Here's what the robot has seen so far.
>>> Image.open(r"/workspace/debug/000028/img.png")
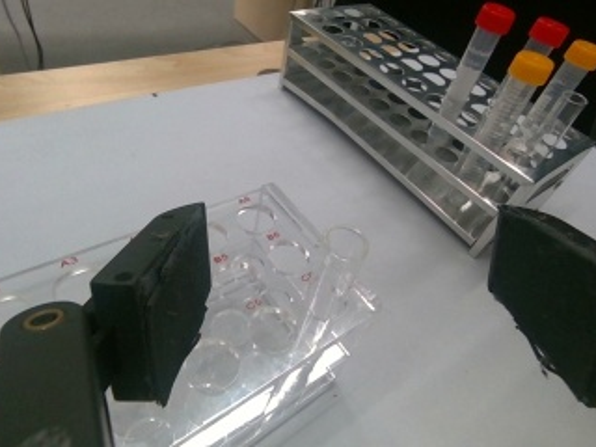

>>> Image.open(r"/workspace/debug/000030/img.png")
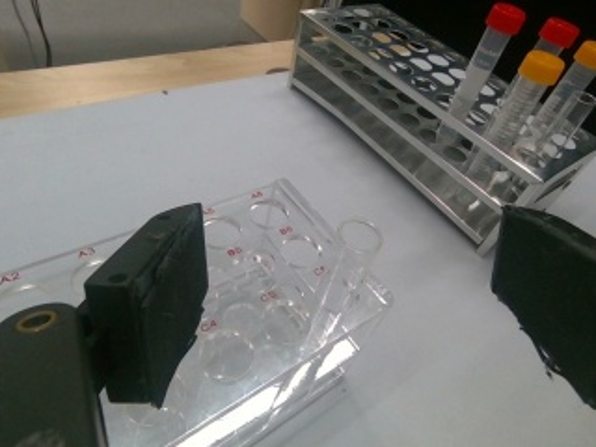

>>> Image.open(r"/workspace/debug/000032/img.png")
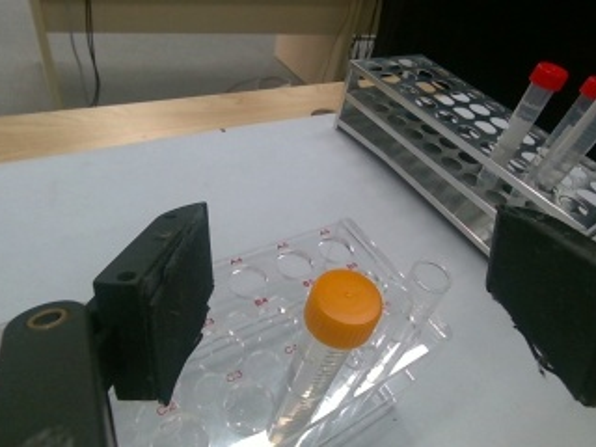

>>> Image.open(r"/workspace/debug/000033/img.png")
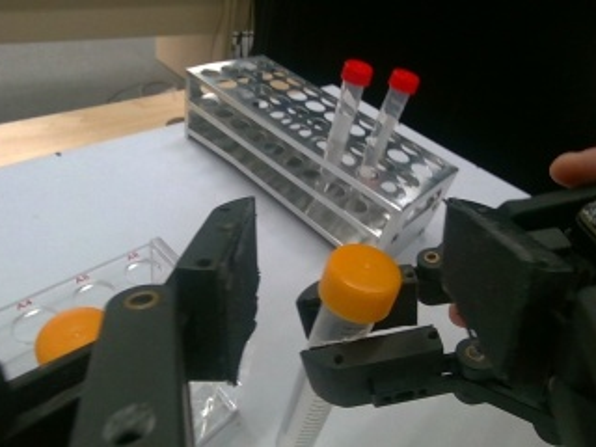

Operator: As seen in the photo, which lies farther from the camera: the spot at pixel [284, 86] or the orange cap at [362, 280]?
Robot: I think the spot at pixel [284, 86].
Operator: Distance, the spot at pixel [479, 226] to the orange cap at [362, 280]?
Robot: Roughly 0.033 m.
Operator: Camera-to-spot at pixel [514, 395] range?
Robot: Somewhere near 0.103 m.
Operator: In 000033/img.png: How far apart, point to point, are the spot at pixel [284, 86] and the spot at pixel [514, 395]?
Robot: The distance is about 0.347 m.
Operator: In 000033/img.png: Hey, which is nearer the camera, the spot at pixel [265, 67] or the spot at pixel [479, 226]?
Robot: The spot at pixel [479, 226].
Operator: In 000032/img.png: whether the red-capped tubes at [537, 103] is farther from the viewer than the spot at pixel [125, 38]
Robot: No.
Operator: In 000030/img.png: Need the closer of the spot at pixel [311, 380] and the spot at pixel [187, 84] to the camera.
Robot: The spot at pixel [311, 380] is nearer the lens.
